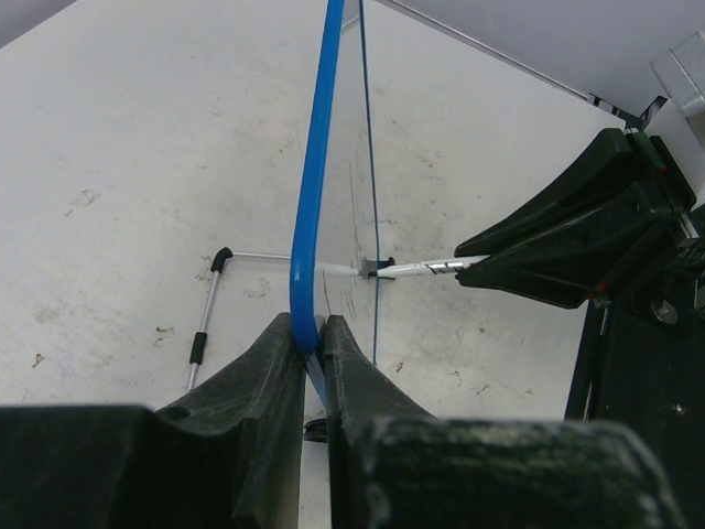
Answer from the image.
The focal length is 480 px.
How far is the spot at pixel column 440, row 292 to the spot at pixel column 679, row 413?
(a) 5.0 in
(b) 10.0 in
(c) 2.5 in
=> b
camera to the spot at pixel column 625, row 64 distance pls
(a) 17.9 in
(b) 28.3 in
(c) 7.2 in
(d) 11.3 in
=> b
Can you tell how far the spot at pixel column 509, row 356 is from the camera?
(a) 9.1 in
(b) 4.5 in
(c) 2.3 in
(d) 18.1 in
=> d
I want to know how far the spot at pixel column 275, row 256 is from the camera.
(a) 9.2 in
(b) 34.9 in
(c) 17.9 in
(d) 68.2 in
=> c
